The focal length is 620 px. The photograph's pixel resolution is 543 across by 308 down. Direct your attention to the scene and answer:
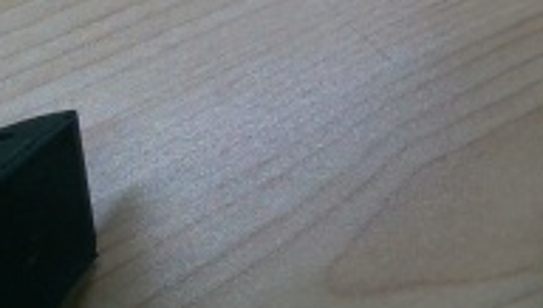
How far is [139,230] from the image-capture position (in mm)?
103

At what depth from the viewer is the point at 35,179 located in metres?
0.08

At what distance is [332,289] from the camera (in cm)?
9.7

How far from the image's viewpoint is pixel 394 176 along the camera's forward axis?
103mm

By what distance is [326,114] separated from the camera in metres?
0.11

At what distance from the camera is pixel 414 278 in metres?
0.10

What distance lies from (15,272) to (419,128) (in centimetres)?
6.6

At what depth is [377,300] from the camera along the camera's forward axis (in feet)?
0.32

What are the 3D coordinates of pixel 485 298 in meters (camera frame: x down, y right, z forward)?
(0.022, 0.033, 0.095)

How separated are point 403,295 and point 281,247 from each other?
0.02m

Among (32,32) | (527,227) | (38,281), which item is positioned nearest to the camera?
(38,281)

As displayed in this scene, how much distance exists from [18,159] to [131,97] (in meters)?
0.04

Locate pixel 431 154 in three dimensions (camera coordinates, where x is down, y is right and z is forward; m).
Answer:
(0.000, 0.027, 0.104)

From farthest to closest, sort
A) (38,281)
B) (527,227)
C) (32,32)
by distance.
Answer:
(32,32) > (527,227) > (38,281)

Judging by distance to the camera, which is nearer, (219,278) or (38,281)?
(38,281)

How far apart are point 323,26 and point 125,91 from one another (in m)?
0.04

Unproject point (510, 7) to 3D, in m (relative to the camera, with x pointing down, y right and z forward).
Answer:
(-0.028, 0.046, 0.113)

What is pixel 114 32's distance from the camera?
11.8 cm

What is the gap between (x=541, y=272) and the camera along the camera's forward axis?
0.313 ft

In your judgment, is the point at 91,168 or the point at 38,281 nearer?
the point at 38,281
